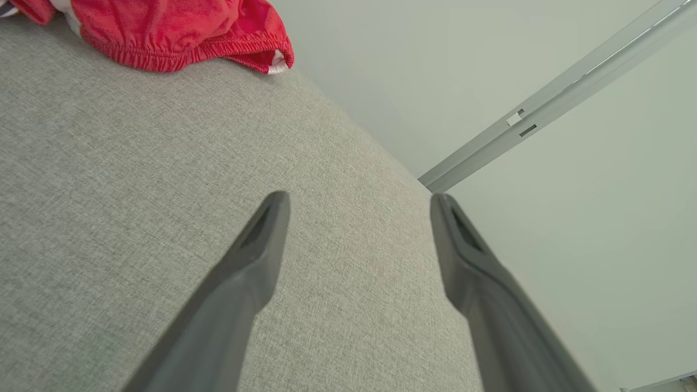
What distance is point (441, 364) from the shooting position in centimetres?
27.2

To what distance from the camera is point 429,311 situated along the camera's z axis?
0.299 metres

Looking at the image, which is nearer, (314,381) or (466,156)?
(314,381)

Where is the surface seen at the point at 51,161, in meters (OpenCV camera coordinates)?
(-0.139, -0.016, 0.160)

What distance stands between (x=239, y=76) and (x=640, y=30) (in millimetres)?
679

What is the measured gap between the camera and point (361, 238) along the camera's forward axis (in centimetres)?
29.0

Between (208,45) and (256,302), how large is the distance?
0.858 ft

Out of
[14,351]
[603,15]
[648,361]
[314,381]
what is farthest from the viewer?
[648,361]

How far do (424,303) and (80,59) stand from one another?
0.300 metres

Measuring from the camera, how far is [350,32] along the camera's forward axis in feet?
2.133

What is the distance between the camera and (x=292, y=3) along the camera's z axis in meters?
0.634

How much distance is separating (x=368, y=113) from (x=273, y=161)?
19.82 inches

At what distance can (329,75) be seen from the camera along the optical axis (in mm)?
703

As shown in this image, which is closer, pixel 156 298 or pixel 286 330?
pixel 156 298

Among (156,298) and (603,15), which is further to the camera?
(603,15)

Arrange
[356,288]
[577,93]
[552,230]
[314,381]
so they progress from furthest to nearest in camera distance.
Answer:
[552,230]
[577,93]
[356,288]
[314,381]

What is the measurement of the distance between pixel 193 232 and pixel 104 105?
0.090 metres

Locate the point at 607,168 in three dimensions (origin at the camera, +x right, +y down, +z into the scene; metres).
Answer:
(0.547, -0.058, 0.738)

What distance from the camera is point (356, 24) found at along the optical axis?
2.099 ft

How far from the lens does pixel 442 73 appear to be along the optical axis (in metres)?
0.669

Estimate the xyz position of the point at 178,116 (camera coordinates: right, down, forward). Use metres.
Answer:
(-0.111, -0.052, 0.227)

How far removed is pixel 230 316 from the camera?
0.069m

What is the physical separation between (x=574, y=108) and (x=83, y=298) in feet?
2.611
